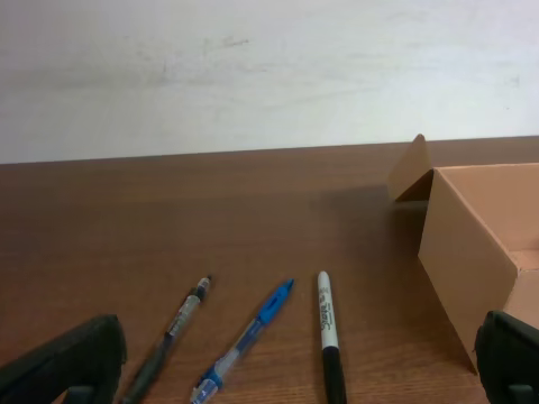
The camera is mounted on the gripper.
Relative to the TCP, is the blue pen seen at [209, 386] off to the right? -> no
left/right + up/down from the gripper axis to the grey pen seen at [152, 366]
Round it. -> 11 centimeters left, 15 centimeters down
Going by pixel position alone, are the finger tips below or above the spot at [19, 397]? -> above
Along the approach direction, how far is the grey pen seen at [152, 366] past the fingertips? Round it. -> 11 centimeters
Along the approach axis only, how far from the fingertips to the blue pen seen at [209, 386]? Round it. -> 10 centimeters
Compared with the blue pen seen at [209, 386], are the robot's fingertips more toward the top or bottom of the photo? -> top
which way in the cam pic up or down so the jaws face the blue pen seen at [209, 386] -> down
